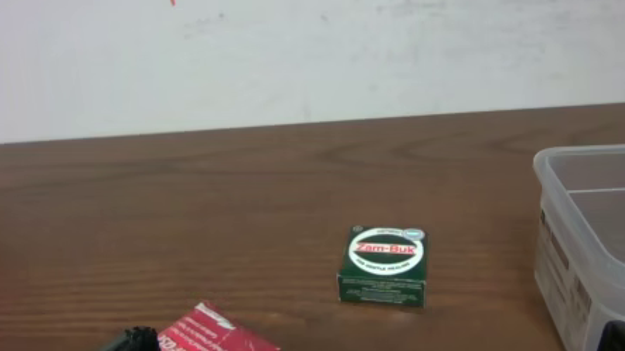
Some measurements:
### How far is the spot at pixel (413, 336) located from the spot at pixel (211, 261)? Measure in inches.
7.2 inches

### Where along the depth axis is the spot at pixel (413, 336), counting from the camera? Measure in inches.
11.7 inches

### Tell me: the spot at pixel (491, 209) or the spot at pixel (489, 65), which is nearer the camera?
The spot at pixel (491, 209)

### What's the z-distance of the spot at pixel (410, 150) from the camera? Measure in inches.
20.7 inches

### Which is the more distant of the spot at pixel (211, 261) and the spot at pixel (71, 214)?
The spot at pixel (71, 214)

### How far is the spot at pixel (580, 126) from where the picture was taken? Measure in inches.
20.8 inches

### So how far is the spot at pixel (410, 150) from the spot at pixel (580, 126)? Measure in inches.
8.6 inches

